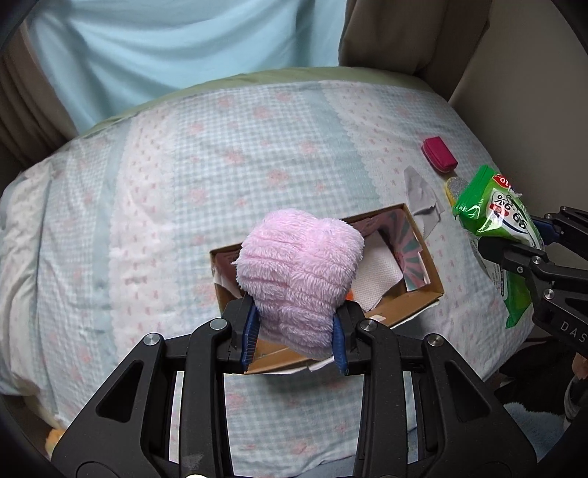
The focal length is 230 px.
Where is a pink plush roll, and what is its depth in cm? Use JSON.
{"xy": [297, 263], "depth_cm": 8.8}
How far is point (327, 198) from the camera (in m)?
0.45
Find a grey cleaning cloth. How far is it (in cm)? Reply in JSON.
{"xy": [425, 208], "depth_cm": 45.0}
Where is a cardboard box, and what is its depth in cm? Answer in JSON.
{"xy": [399, 304], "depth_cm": 32.3}
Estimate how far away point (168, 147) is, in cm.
47.8
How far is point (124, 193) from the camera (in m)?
0.42
